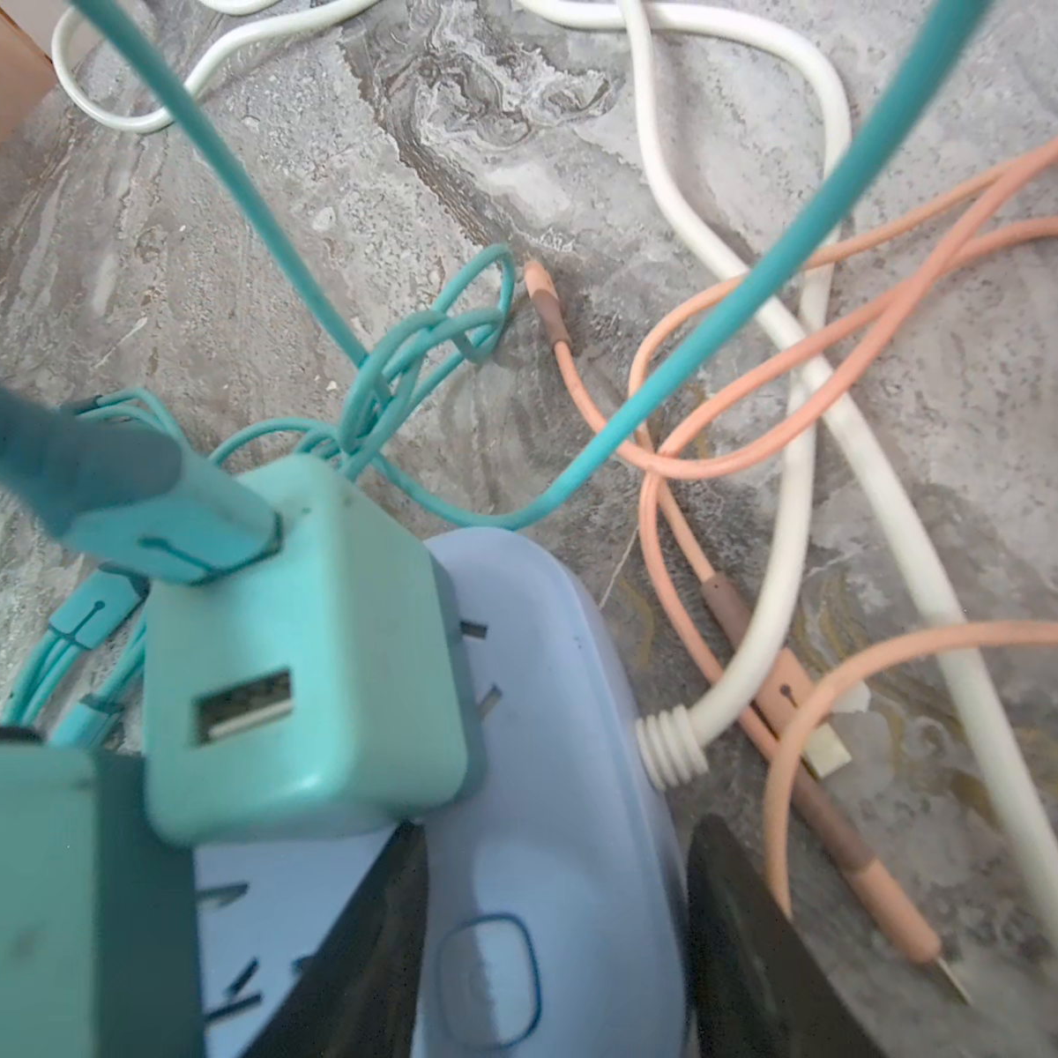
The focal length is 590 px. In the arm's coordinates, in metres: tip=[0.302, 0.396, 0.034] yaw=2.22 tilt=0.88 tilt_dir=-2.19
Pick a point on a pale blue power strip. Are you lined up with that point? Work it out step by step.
Pale blue power strip: at (543, 659)
Going straight down, the gripper lands at: (536, 855)
Error right in the image ≈ 0.003 m
Error up in the image ≈ 0.028 m
Image right, in the arm's axes = (cos(yaw), sin(yaw)) = (cos(2.22), sin(2.22)) = (-0.605, 0.797)
Image up, in the arm's axes = (-sin(yaw), cos(yaw)) = (-0.797, -0.605)
Move = error right · image right + error up · image up = 0.003 · (-0.605, 0.797) + 0.028 · (-0.797, -0.605) = (-0.024, -0.015) m
New position = tip + move = (0.302, 0.396) + (-0.024, -0.015) = (0.278, 0.381) m
Length of the move = √((-0.024)² + (-0.015)²) = 0.028 m
Lined up (within 0.02 m)? 0.028 ≥ 0.02, so no
